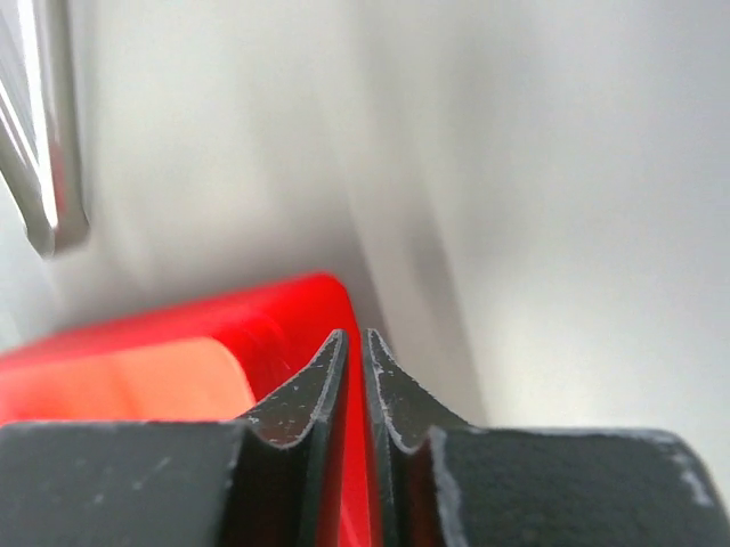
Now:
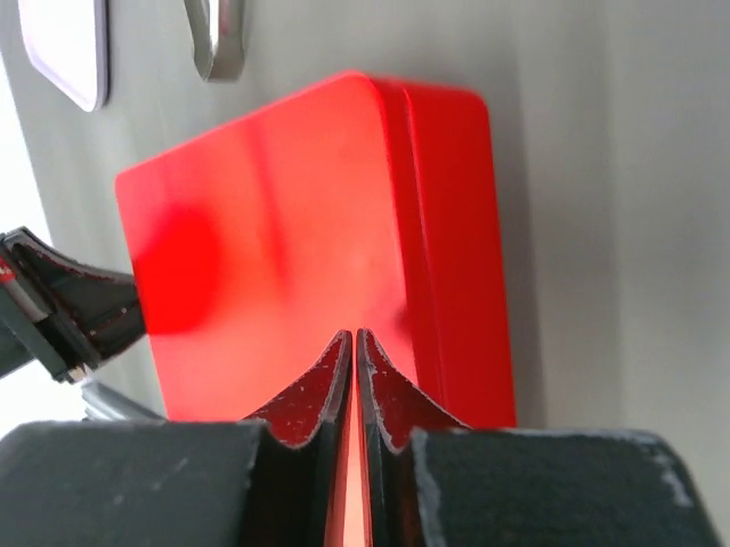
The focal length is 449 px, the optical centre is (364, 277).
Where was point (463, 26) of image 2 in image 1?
[330, 219]
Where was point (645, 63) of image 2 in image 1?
[489, 262]
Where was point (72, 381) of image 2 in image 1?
out of view
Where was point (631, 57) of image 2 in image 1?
[478, 257]
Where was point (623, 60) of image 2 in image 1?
[472, 259]
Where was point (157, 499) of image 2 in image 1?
on the gripper
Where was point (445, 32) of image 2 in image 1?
[314, 222]
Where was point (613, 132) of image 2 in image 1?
[475, 312]
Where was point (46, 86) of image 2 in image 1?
out of view
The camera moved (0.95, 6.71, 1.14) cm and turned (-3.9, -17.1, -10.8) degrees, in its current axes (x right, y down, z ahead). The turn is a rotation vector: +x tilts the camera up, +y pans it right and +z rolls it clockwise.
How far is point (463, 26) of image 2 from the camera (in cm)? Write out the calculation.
Match in image 1: (330, 219)
Lens distortion: small
Without the rotation = (330, 219) rotated by (3.9, 17.1, 10.8) degrees = (480, 193)
Shift in y = 193 − 26 = 167 px
Pixels from centre = 193 − 277 = -84 px
Depth = (focal length × move down − pixels from centre × move ahead) ÷ shift = (449 × 6.71 − (-84) × 1.14) ÷ 167 = (3012.79 − (-95.76)) ÷ 167 = 3108.55 ÷ 167 = 18.6 cm
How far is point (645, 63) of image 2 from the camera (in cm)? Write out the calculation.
Match in image 1: (489, 262)
Lens distortion: small
Without the rotation = (489, 262) rotated by (3.9, 17.1, 10.8) degrees = (656, 268)
Shift in y = 268 − 63 = 205 px
Pixels from centre = 268 − 277 = -9 px
Depth = (focal length × move down − pixels from centre × move ahead) ÷ shift = (449 × 6.71 − (-9) × 1.14) ÷ 205 = (3012.79 − (-10.26)) ÷ 205 = 3023.05 ÷ 205 = 14.7 cm
